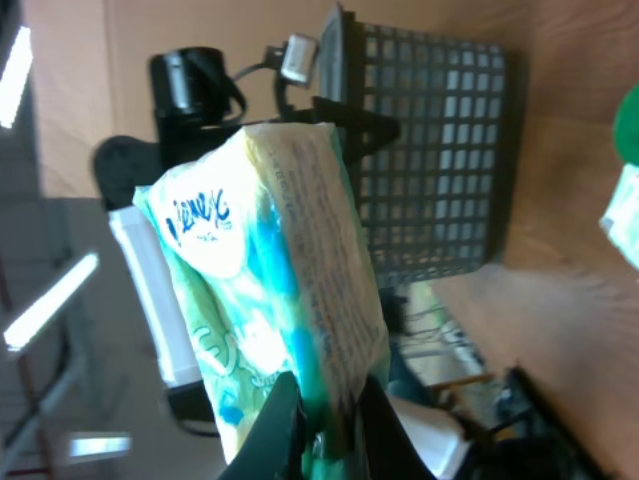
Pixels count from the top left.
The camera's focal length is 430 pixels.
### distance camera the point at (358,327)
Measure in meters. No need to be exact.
0.09 m.

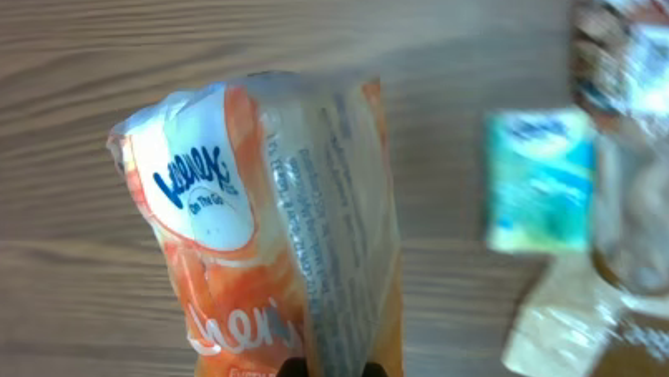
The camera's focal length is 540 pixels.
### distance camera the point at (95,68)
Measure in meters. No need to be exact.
0.34 m.

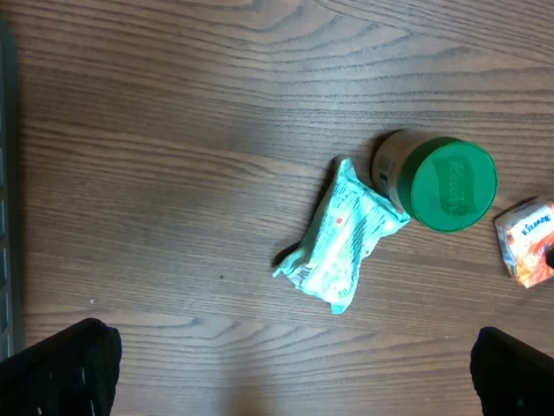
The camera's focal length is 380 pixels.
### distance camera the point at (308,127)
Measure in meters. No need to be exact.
0.32 m.

